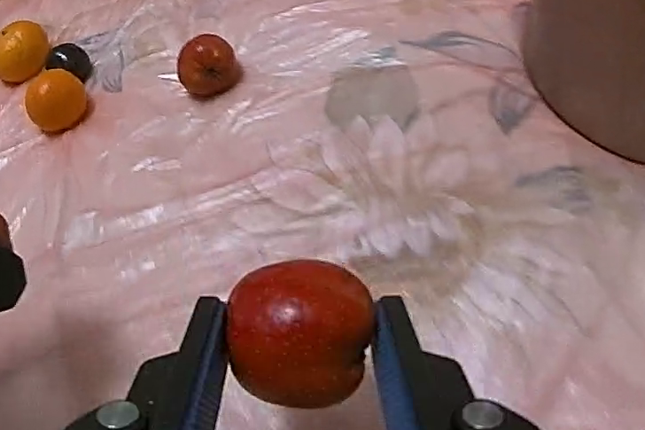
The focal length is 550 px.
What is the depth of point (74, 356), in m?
0.19
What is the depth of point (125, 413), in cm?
7.8
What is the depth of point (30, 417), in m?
0.17
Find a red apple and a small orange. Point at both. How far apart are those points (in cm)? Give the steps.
Red apple: at (301, 316), depth ≈ 10.3 cm
Small orange: at (55, 100), depth ≈ 28.6 cm
Gap across the image ≈ 15.4 cm
Depth gap = 28.6 − 10.3 = 18.3 cm
Distance = √(gap across the image² + depth gap²) = √(15.4² + 18.3²) = 23.9 cm
